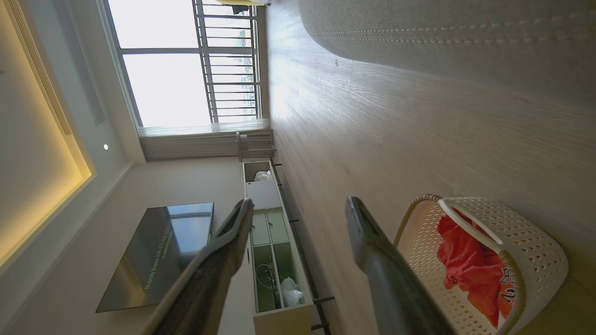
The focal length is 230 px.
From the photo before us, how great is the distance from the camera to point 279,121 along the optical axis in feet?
9.051

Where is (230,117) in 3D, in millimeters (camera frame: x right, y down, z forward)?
(-1059, -790, 3684)

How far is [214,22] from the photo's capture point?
3046 mm

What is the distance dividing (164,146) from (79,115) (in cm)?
103.5

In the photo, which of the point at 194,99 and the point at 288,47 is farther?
the point at 194,99

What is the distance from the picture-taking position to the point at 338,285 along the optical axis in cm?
131.7

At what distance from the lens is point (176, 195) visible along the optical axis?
9.153 ft

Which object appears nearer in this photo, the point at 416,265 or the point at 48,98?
the point at 416,265

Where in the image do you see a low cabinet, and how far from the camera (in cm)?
[265, 232], 178.2 cm

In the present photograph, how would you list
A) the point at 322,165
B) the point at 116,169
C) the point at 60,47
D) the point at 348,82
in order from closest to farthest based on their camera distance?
the point at 348,82, the point at 322,165, the point at 60,47, the point at 116,169

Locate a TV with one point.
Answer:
(159,256)

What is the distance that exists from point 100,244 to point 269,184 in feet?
5.547

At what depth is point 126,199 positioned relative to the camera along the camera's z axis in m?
2.745

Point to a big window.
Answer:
(162, 84)

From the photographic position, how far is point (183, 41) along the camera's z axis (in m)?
3.080

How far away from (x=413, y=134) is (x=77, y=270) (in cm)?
268.9

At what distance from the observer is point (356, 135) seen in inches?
36.54

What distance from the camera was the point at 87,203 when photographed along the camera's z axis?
265.4 centimetres

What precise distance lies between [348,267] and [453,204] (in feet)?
2.986

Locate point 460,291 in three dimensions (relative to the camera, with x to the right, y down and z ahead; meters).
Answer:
(0.356, 0.273, 0.493)
